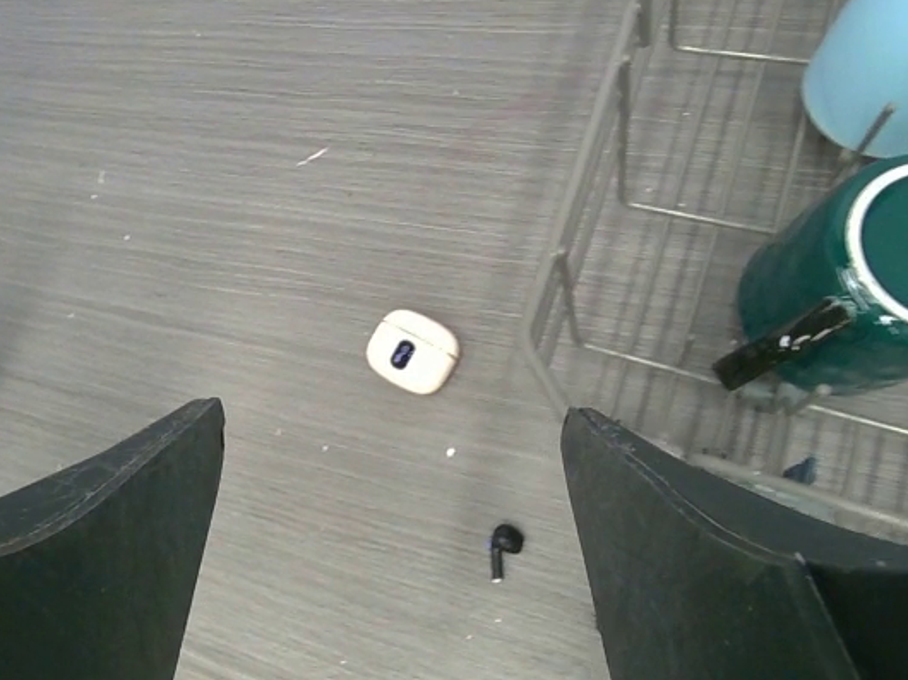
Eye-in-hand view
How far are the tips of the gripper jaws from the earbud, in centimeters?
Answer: Roughly 24.6 centimetres
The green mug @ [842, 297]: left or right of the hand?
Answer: Right
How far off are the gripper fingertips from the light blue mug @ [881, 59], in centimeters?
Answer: Roughly 30.3 centimetres
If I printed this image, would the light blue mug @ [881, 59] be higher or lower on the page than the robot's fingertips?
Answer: Higher
